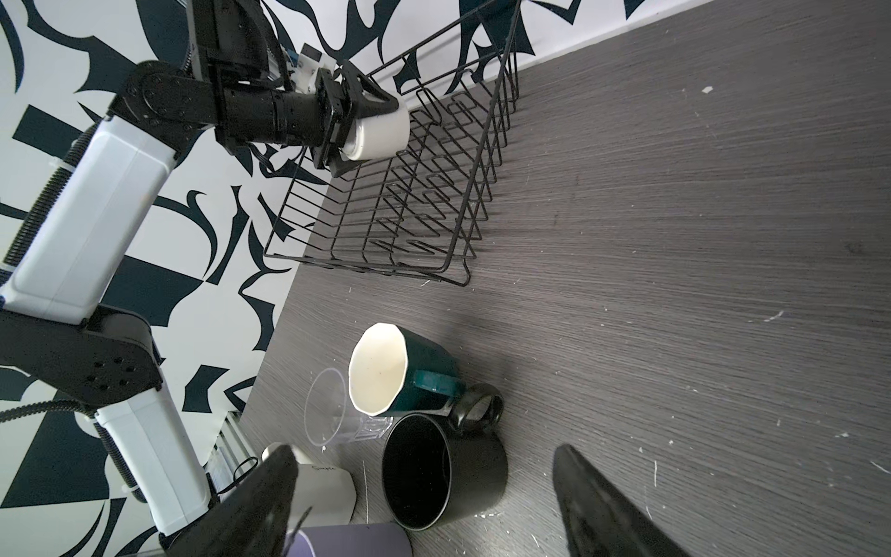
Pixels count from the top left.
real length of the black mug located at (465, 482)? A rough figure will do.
about 5 inches

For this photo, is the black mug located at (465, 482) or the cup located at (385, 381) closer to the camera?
the black mug

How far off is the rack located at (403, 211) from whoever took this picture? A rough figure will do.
about 21 inches

